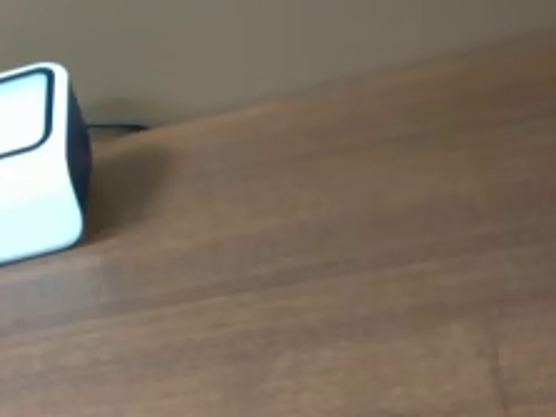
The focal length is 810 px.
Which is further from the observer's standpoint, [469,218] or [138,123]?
[138,123]

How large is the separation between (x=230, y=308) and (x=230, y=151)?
176 millimetres

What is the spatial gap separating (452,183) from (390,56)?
17.8 centimetres

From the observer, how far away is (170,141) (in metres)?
0.61

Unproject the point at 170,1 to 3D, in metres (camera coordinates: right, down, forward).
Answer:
(-0.080, -0.154, 0.588)

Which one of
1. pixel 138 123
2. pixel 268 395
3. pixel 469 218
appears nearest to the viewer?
pixel 268 395

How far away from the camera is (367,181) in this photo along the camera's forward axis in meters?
0.50

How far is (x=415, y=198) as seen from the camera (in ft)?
1.55

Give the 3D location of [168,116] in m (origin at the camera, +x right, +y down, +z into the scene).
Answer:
(-0.089, -0.074, 0.638)

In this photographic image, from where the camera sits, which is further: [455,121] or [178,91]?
[178,91]

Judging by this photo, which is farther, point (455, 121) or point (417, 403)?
point (455, 121)

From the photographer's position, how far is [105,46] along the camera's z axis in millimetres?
604

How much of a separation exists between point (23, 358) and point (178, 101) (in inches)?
10.62

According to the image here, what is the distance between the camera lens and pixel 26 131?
0.51m

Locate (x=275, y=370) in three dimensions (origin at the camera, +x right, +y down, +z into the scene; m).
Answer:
(-0.003, 0.073, 0.377)

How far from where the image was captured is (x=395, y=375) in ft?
1.18

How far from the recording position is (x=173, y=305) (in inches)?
17.18

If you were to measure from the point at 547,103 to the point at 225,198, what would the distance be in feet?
0.69

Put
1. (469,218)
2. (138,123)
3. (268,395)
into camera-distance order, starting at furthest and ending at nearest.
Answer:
(138,123) → (469,218) → (268,395)

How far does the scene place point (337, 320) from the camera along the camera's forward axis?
1.307 feet

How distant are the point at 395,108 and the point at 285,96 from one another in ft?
0.32

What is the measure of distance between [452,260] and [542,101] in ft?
0.56

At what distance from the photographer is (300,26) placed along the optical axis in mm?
605
